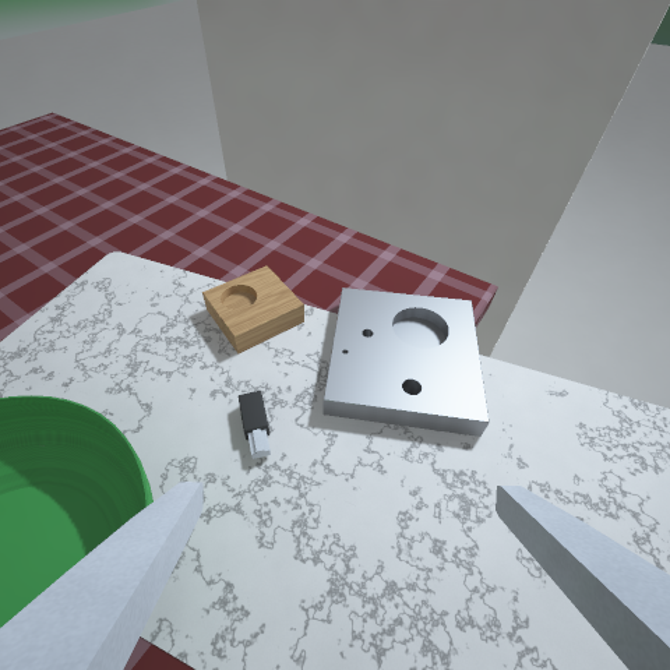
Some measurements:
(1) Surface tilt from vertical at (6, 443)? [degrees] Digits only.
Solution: 41
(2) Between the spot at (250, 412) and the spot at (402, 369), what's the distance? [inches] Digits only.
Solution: 4
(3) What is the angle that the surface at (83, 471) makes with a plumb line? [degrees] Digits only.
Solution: 57
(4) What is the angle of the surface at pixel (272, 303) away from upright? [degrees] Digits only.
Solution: 90
